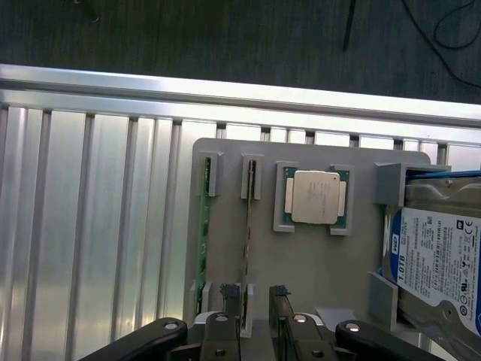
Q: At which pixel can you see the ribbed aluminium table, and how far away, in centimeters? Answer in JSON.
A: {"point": [91, 226], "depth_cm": 26.5}
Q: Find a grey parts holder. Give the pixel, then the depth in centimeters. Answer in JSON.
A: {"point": [316, 263], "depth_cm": 25.6}
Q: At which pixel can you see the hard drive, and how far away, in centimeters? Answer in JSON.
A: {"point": [439, 260], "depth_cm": 18.0}
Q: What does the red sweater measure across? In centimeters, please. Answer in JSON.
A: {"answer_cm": null}
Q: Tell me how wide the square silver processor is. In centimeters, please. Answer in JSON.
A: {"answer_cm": 3.8}
